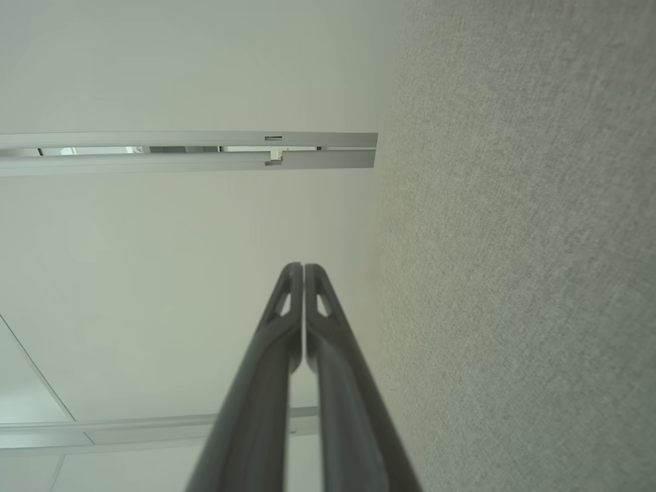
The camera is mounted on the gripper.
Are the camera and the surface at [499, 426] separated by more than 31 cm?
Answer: nope
